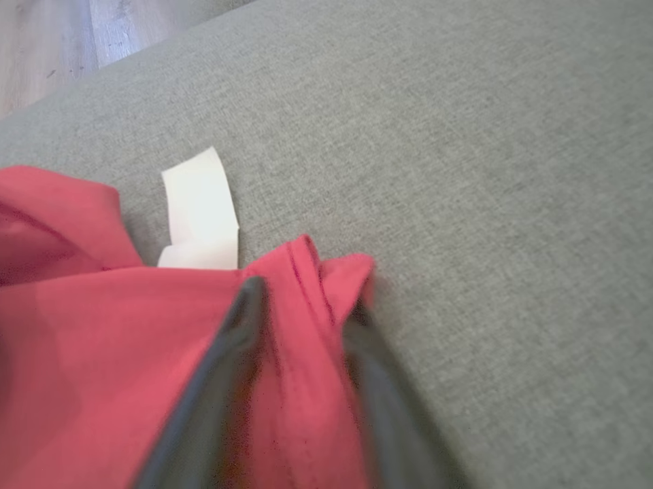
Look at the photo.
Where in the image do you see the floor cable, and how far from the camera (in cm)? I can't answer that: there isn't a floor cable in the photo.
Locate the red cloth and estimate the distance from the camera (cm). (64, 339), 8.2 cm
